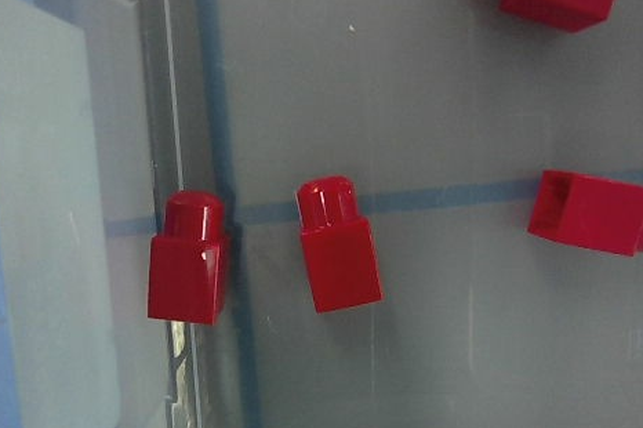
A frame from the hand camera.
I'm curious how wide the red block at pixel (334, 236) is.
~3.0 centimetres

